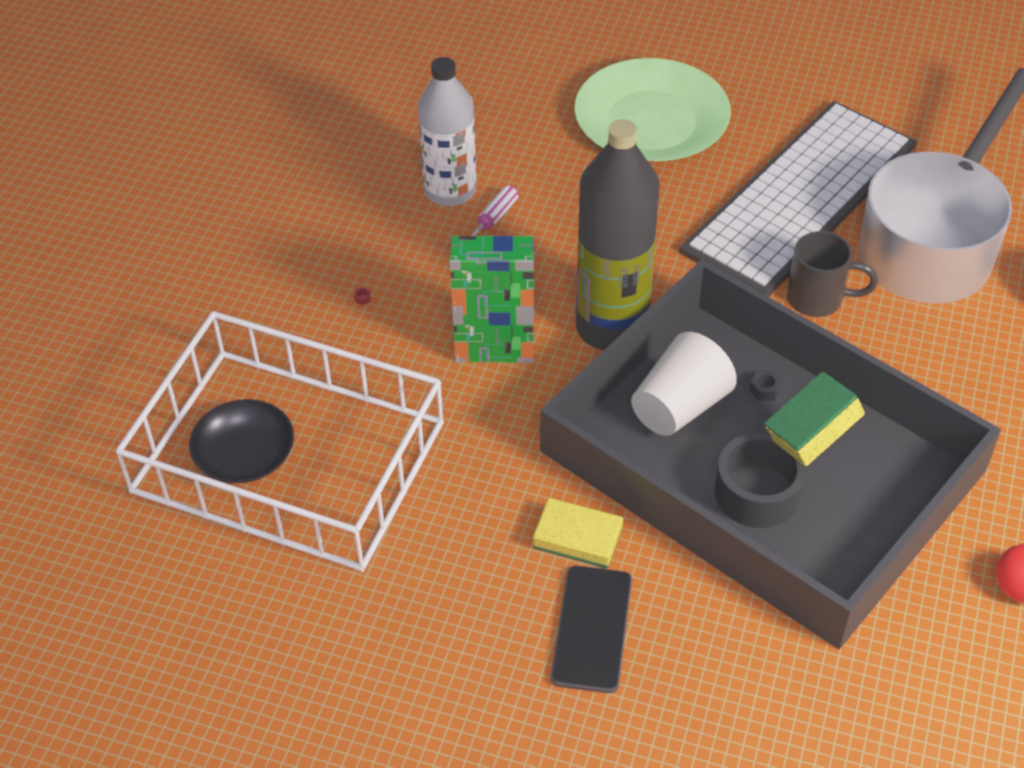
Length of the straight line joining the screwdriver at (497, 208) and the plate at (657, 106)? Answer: 1.0 feet
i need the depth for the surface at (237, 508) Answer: 5.7 feet
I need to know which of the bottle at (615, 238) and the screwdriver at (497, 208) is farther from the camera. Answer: The screwdriver
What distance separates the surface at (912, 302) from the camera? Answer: 6.4 feet
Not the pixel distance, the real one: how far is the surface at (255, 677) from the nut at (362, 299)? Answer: 1.7 feet
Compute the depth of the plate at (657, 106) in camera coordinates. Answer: 7.2 feet
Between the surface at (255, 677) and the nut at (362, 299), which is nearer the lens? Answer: The surface at (255, 677)
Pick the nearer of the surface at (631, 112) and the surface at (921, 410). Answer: The surface at (921, 410)
